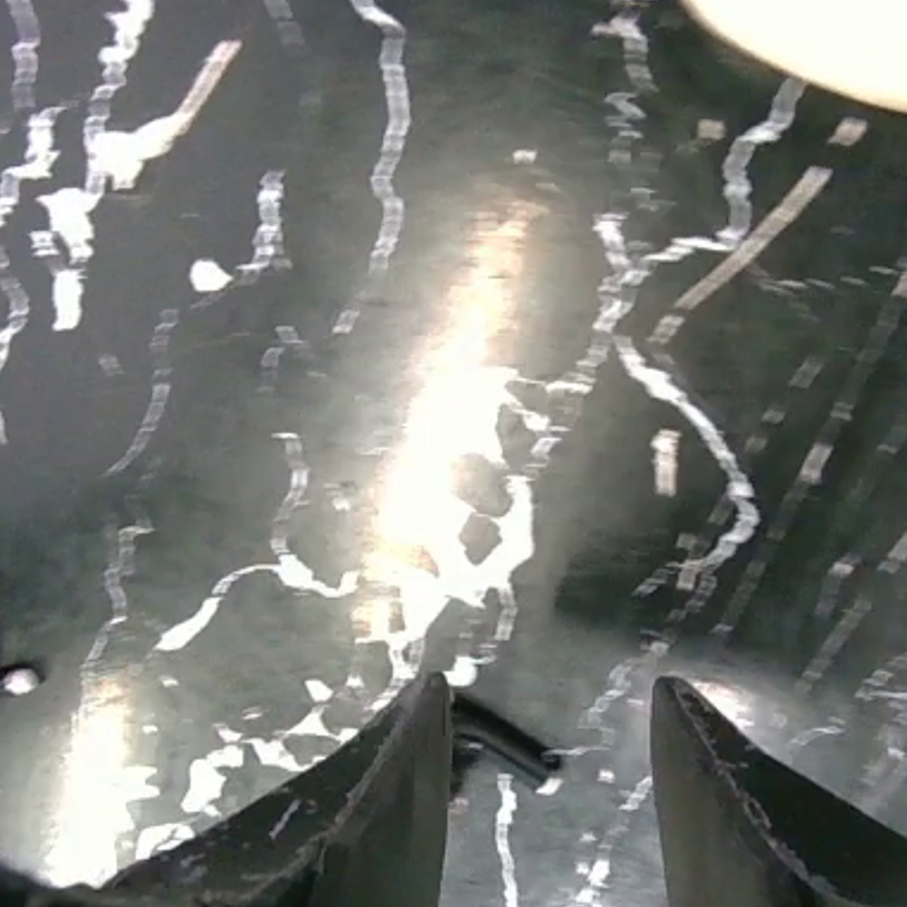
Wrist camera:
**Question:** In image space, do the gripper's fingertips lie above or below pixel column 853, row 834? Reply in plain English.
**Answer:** In the image, the gripper's fingertips are above pixel column 853, row 834.

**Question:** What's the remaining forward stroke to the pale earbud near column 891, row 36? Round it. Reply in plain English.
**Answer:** Roughly 5 cm.

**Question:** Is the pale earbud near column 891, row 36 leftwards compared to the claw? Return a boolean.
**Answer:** False

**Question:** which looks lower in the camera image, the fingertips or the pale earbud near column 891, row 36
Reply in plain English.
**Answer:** In the camera image, the fingertips appear lower than the pale earbud near column 891, row 36.

